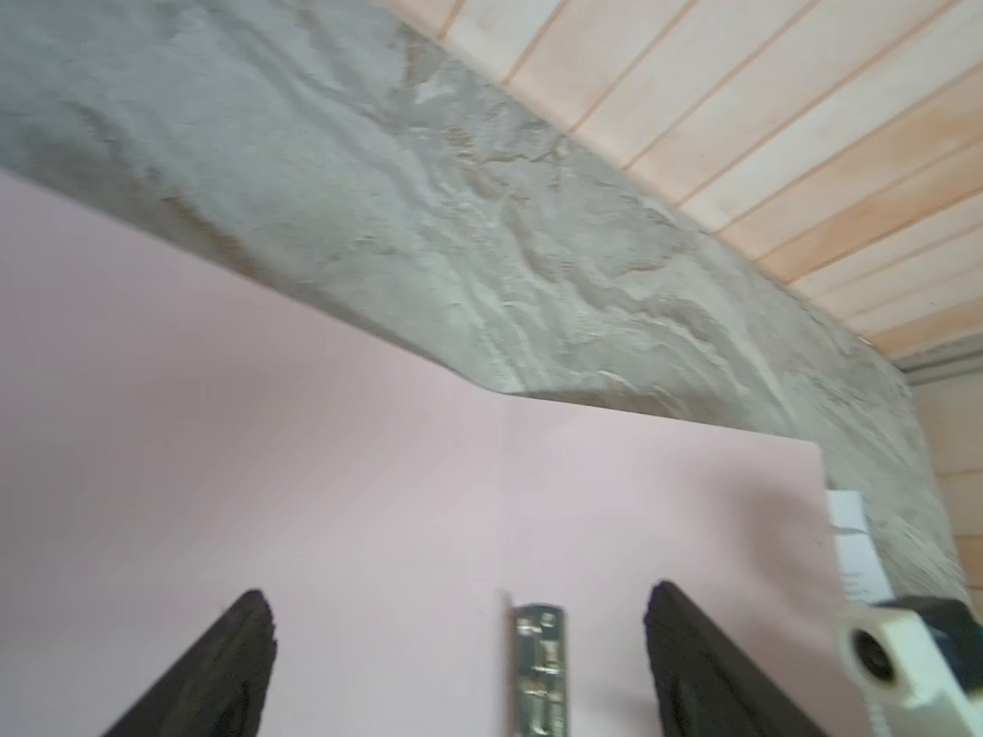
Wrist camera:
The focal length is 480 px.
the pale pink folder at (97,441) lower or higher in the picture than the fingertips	higher
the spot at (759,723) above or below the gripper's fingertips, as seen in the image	below
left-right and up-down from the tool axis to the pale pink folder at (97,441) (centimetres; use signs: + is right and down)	-13.4, 2.4
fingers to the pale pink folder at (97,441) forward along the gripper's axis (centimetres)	8.5
